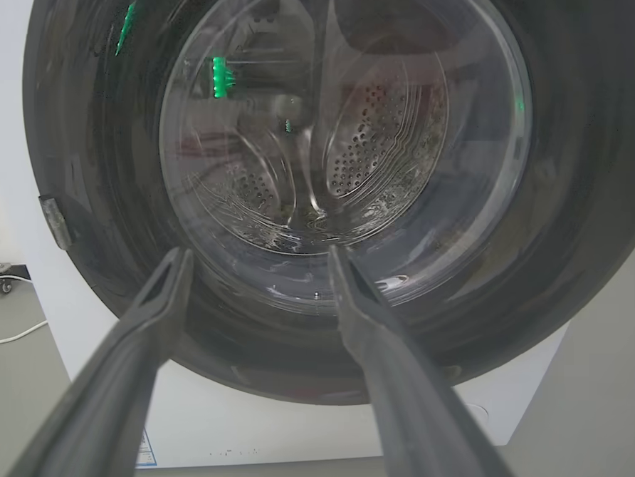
Query: Need depth of the spot at pixel <136, 144> from the camera.
Result: 0.274 m
Query: Need depth of the spot at pixel <24, 85> from the camera.
Result: 0.221 m
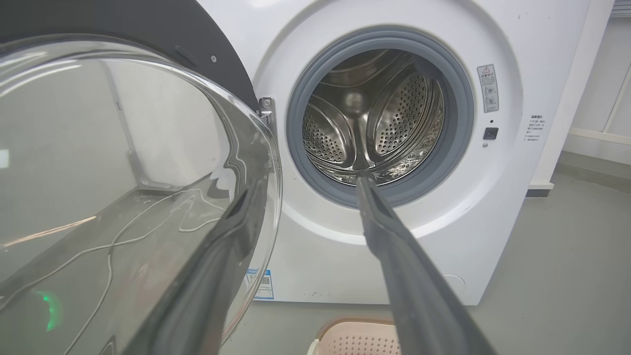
Query: Need depth of the spot at pixel <565, 255> from the camera.
Result: 0.795 m
Query: Need depth of the spot at pixel <479, 312> from the camera.
Result: 0.625 m
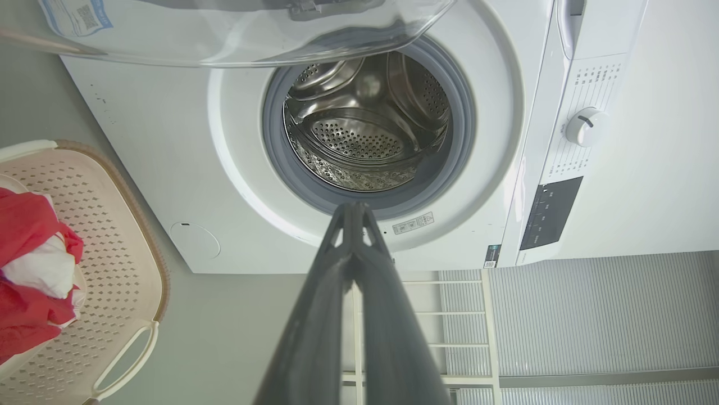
Query: Need depth of the washing machine near <169, 141> from the camera.
Result: 0.472 m
Query: Need depth of the spot at pixel <49, 267> from the camera.
Result: 0.318 m
